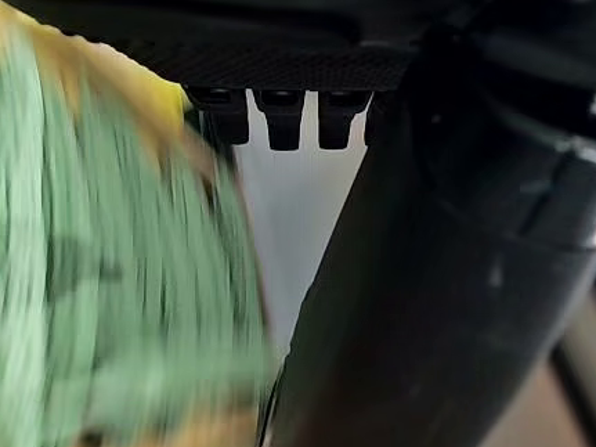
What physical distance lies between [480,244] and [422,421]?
33mm

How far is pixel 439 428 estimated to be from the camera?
66 millimetres

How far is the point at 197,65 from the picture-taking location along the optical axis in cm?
7.1

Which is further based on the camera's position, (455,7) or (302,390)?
(302,390)

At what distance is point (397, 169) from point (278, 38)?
0.02m

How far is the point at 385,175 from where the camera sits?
2.15 inches

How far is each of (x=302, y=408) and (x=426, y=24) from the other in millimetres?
68

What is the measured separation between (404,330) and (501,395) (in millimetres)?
18

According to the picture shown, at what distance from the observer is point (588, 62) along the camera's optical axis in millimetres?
45

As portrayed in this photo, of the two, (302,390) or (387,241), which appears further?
(302,390)

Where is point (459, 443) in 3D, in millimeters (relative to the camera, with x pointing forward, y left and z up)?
(67, -25, -34)

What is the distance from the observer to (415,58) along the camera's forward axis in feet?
0.19

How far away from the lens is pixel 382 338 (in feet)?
0.20

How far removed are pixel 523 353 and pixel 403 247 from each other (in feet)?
0.07

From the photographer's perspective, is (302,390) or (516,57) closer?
(516,57)

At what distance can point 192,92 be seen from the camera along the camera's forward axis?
111 mm

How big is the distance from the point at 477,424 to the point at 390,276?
0.03 metres

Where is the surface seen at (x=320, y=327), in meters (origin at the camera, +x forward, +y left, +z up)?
(0.070, -0.004, -0.017)

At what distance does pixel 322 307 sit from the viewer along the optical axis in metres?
0.07

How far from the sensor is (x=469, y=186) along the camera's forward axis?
0.05m

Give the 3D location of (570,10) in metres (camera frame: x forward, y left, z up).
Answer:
(0.045, -0.031, 0.024)
